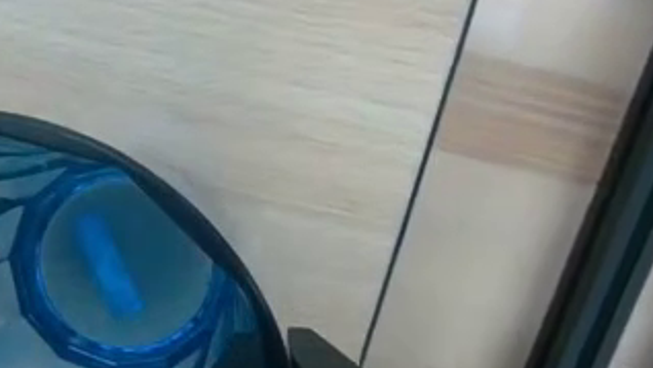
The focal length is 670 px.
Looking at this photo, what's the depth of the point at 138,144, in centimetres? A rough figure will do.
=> approx. 21 centimetres
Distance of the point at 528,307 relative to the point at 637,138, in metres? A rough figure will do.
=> approx. 0.07 metres
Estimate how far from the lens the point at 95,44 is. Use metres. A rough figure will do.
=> approx. 0.20 metres
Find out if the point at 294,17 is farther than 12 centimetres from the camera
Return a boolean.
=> true
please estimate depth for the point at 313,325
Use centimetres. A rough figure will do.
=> approx. 23 centimetres
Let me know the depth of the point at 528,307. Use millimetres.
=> approx. 287 millimetres
